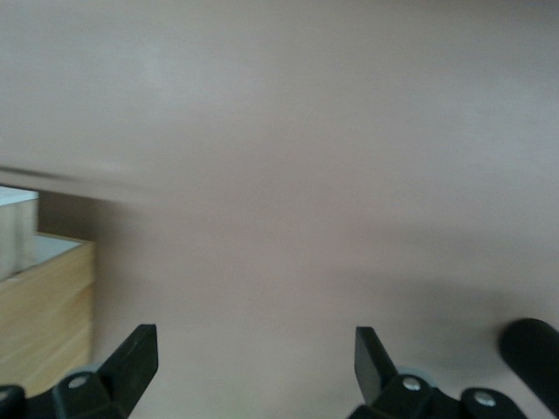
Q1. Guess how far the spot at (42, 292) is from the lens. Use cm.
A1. 46.5 centimetres

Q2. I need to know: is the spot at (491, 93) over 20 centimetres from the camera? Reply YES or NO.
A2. YES

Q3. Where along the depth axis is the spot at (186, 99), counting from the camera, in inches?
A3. 20.1 inches

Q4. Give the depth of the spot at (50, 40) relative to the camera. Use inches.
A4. 19.9 inches

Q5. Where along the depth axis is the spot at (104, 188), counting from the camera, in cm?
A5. 54.9 centimetres

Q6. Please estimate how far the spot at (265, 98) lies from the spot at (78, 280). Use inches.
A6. 16.5 inches

